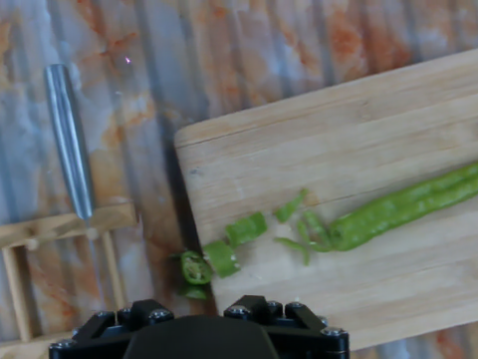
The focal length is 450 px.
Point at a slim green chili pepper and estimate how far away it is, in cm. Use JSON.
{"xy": [441, 192], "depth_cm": 38.4}
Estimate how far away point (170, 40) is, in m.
0.424
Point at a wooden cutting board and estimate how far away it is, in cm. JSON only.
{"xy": [361, 138], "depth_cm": 40.3}
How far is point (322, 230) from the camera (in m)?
0.404
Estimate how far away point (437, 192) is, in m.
0.384
